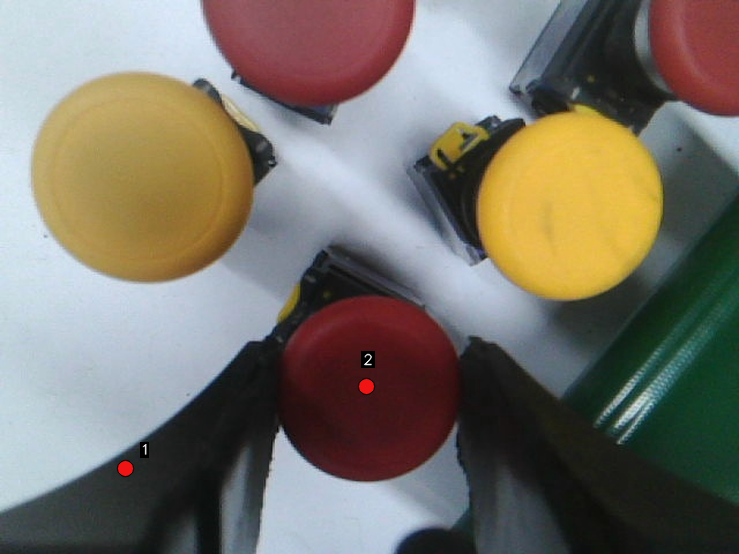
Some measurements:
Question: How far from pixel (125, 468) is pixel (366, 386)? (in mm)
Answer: 55 mm

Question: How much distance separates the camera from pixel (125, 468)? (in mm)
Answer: 73 mm

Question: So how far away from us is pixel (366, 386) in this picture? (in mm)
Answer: 119 mm

